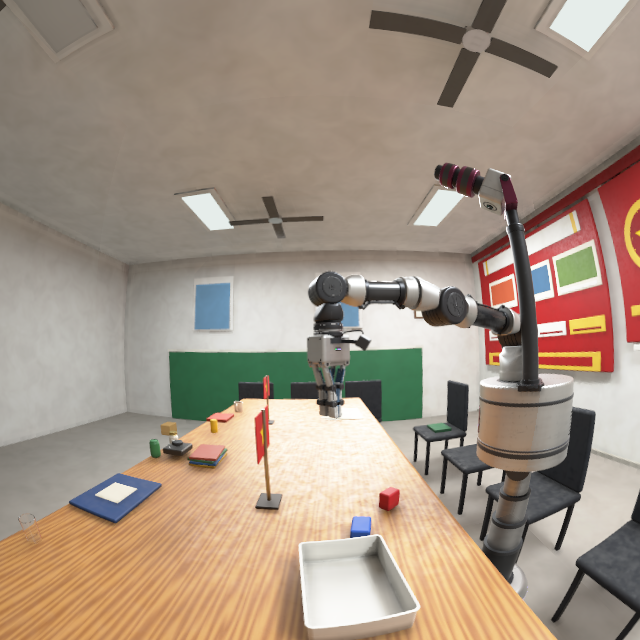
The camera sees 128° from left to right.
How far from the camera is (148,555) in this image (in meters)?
0.52

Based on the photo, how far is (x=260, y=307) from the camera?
206.24 inches

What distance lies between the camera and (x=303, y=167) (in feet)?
8.80

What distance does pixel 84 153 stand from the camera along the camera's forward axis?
1.78 metres

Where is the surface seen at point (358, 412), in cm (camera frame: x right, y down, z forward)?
(35.3, 84.9, 251.4)

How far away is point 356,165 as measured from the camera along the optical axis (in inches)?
104.38

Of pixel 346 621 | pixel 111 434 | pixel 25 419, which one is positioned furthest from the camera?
pixel 111 434

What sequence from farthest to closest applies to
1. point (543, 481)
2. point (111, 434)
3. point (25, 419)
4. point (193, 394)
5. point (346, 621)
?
point (193, 394)
point (111, 434)
point (25, 419)
point (543, 481)
point (346, 621)

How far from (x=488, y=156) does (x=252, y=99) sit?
7.558ft

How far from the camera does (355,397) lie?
3557 millimetres

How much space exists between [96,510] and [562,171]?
4554 mm

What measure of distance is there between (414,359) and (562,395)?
4.62 meters

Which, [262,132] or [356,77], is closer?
[356,77]

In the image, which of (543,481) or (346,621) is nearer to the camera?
(346,621)

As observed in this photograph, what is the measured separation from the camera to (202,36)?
1.02 meters

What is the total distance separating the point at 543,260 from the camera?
303.9cm

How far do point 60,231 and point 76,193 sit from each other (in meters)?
1.49

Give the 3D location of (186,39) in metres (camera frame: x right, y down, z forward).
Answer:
(-0.827, -1.737, 1.012)

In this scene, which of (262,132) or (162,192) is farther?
(162,192)

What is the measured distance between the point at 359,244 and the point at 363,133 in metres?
2.93

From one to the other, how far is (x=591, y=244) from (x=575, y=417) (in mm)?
2327

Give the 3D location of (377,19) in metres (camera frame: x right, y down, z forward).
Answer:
(0.305, -1.593, 0.887)

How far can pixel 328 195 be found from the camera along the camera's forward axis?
329.0 cm
